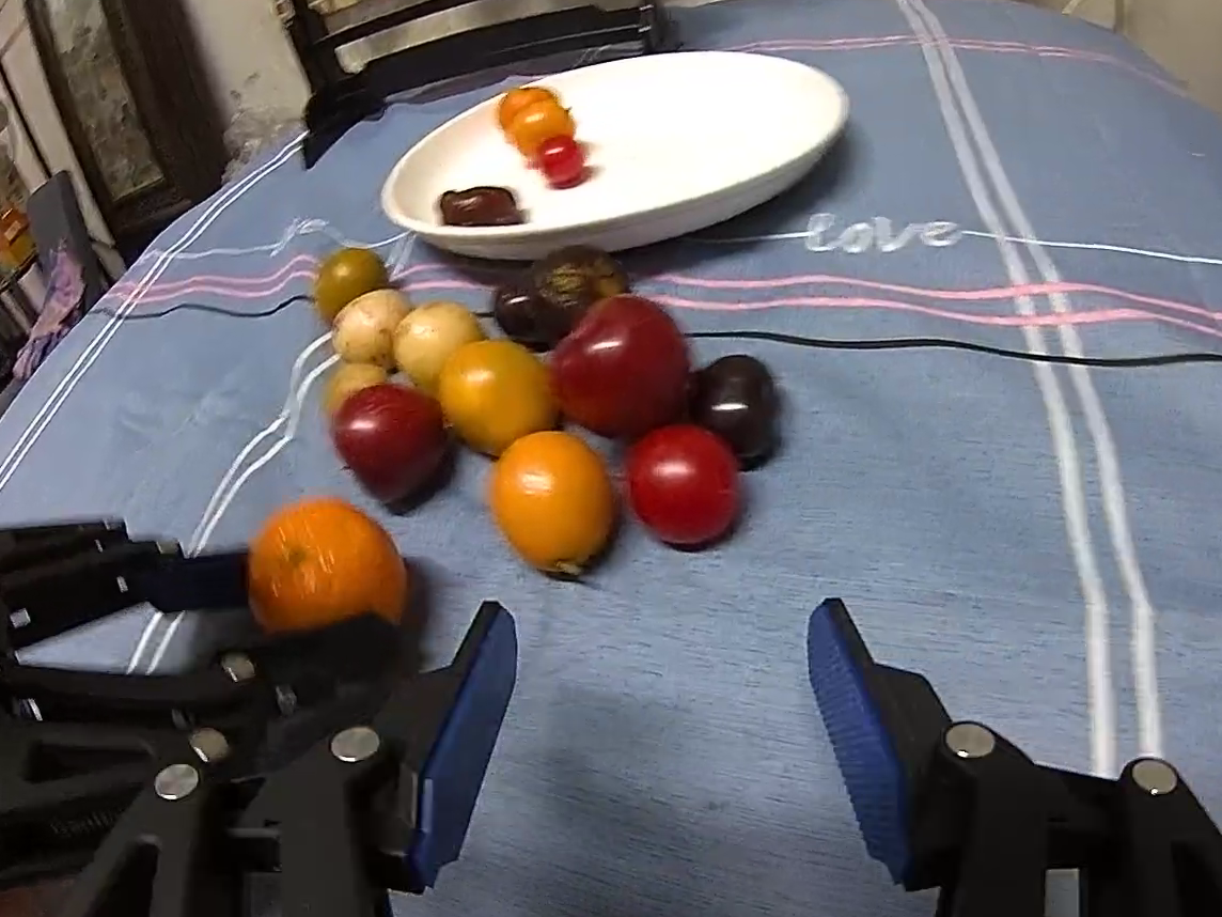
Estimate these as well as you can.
Operator: How wide does the red fruit located at (619, 371) measure? A rough figure will do.
Robot: 4 centimetres.
Operator: How wide does the small red tomato located at (684, 477) measure? A rough figure will do.
Robot: 3 centimetres.
Operator: Which would the camera see as farther away: the small red tomato located at (684, 477) or the white plate located at (689, 139)?
Robot: The white plate.
Operator: How far from the camera would you say the small orange located at (322, 563) is? A rough figure will do.
Robot: 15 centimetres.
Operator: What is the depth value of the red fruit located at (619, 371)? A rough figure will do.
Robot: 17 centimetres.
